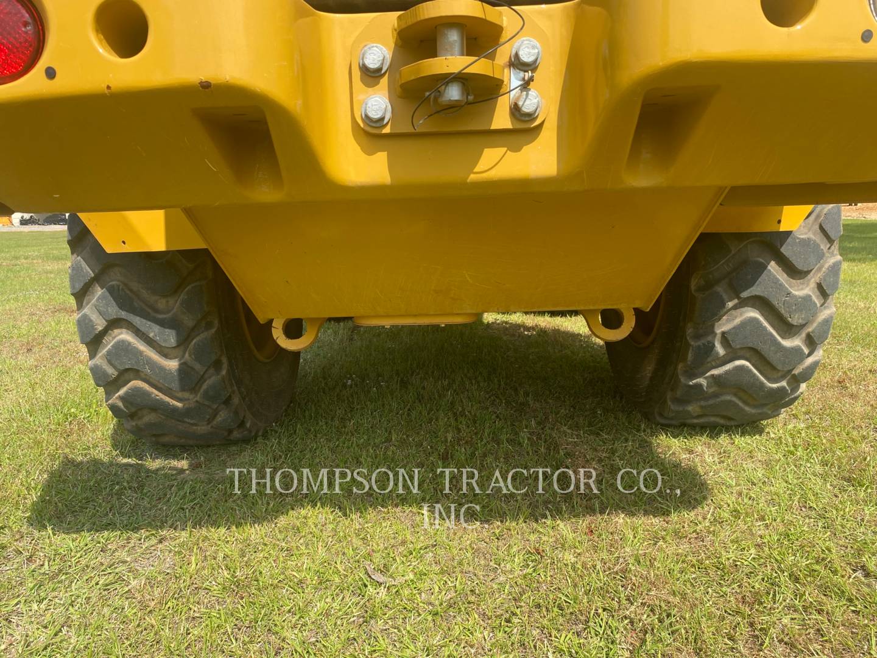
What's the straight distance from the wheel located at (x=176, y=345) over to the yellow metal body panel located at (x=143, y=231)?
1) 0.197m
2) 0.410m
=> 2
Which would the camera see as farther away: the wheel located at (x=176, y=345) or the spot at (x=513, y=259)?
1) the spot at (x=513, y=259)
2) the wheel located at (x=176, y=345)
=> 2
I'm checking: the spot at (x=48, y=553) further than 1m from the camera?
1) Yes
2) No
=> 1
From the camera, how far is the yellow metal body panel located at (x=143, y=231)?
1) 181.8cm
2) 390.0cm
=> 1
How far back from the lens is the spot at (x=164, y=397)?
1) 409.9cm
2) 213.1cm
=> 2
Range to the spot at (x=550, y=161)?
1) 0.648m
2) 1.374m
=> 2
